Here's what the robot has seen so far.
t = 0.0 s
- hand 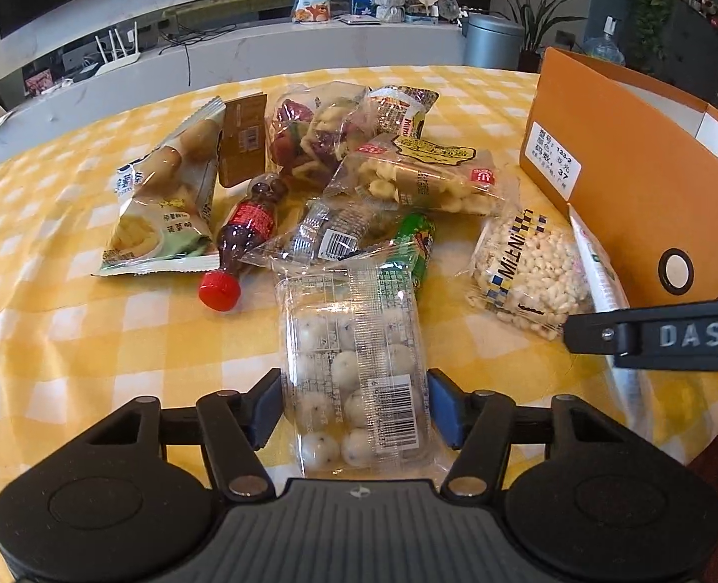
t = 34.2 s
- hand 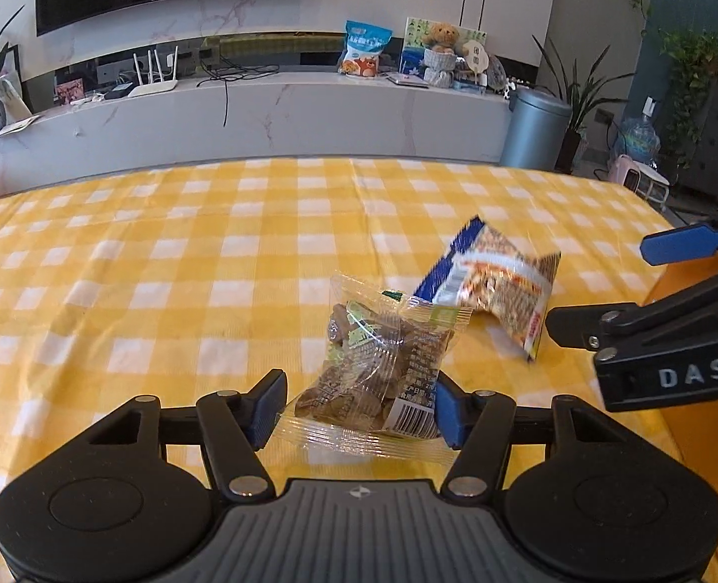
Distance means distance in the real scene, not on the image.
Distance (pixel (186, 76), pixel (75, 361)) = 1507mm
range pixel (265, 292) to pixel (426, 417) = 157mm
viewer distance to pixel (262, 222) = 315mm
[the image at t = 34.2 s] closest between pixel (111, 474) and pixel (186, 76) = pixel (111, 474)
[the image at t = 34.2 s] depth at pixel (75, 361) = 187mm
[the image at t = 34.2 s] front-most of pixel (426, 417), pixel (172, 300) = pixel (426, 417)
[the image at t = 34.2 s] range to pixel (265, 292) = 253mm
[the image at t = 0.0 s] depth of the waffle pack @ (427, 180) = 185mm
